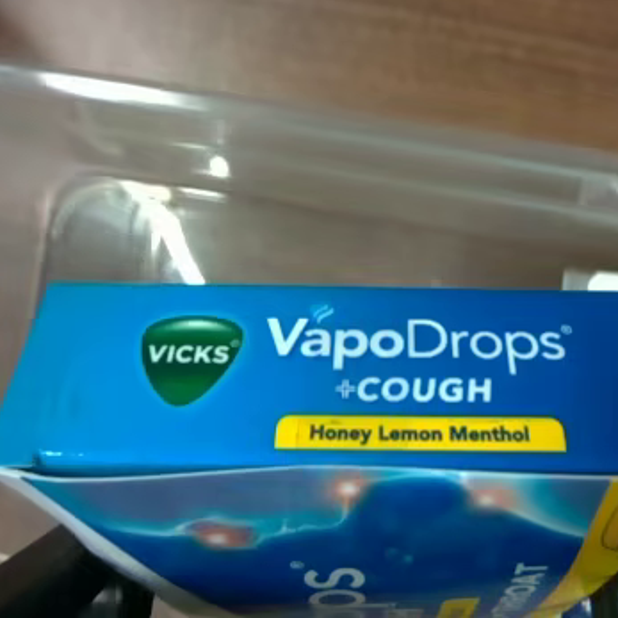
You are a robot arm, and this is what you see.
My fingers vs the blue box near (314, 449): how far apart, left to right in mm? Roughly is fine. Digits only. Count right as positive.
-6
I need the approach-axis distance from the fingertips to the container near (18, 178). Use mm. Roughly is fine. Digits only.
154
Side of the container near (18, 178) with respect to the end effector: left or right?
left
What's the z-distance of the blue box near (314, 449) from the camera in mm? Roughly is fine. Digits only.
53
